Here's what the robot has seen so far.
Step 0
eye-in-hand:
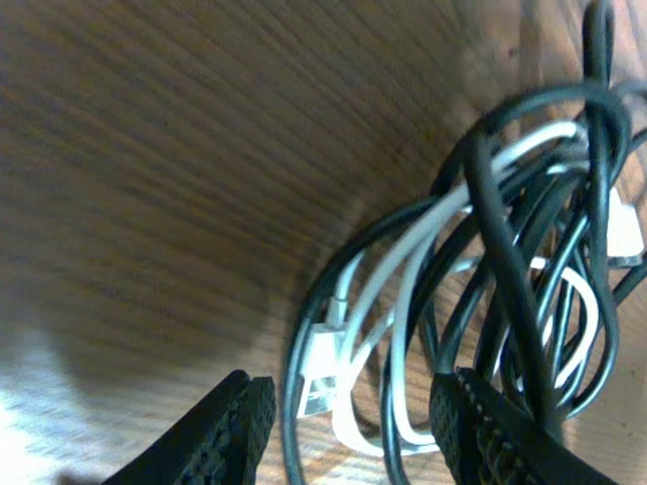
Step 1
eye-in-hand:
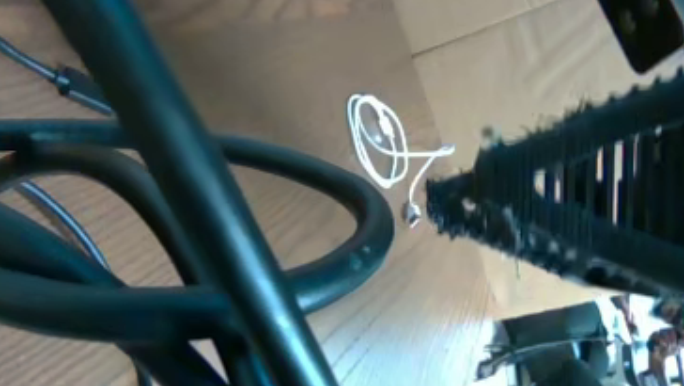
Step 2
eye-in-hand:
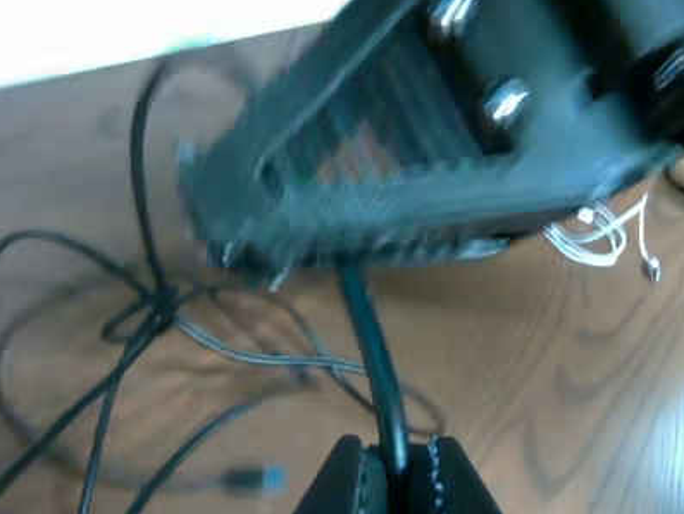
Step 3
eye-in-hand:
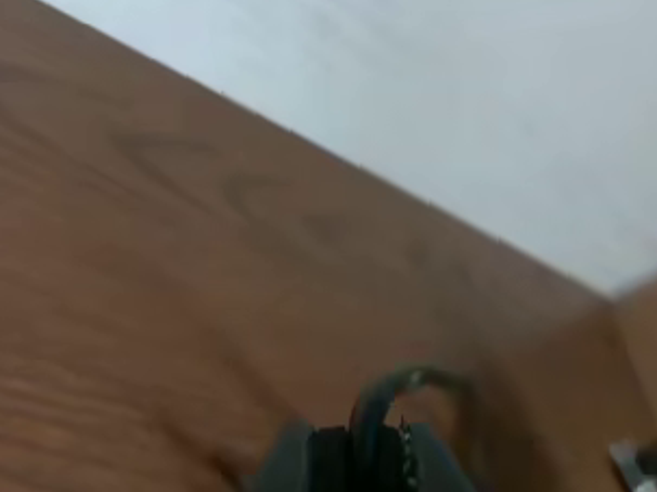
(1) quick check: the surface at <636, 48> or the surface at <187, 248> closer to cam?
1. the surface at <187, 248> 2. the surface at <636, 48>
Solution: 1. the surface at <187, 248>
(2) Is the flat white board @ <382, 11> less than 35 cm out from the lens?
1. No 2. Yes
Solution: 1. No
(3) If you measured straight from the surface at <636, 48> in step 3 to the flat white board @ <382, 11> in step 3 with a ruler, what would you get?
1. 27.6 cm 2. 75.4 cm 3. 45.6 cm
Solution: 1. 27.6 cm
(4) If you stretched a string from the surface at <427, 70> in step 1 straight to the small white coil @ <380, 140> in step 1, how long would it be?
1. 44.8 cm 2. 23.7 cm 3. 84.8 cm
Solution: 2. 23.7 cm
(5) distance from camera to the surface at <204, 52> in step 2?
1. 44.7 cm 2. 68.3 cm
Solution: 2. 68.3 cm
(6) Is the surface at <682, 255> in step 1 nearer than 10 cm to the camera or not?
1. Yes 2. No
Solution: 2. No
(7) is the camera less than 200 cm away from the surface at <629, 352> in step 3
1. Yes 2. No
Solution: 1. Yes
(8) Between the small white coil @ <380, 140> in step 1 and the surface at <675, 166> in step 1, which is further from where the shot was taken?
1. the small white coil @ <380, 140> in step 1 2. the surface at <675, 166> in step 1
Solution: 1. the small white coil @ <380, 140> in step 1
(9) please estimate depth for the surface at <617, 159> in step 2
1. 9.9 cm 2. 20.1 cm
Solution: 1. 9.9 cm
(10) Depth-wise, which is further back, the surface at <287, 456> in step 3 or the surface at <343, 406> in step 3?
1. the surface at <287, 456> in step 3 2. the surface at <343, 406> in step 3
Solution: 2. the surface at <343, 406> in step 3
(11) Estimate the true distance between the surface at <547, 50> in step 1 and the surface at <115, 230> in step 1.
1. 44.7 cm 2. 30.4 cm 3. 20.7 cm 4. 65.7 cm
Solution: 4. 65.7 cm
